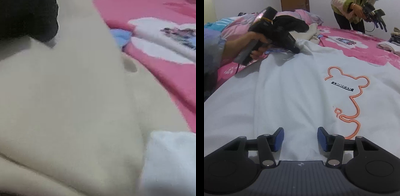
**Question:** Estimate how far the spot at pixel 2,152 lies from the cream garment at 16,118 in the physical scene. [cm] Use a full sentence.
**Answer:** The actual distance between the cream garment at 16,118 and the spot at pixel 2,152 is close to 2.3cm.

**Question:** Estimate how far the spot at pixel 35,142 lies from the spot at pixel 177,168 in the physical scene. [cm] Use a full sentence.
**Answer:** The actual distance between the spot at pixel 177,168 and the spot at pixel 35,142 is close to 7.9cm.

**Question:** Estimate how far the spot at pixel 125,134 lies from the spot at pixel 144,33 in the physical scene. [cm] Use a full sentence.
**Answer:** The actual distance between the spot at pixel 144,33 and the spot at pixel 125,134 is close to 26.9cm.

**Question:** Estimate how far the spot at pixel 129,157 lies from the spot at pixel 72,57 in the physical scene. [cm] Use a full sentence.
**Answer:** The actual distance between the spot at pixel 72,57 and the spot at pixel 129,157 is close to 11.2cm.

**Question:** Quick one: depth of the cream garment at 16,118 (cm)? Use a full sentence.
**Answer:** The range from the camera to the cream garment at 16,118 is 16.5cm.

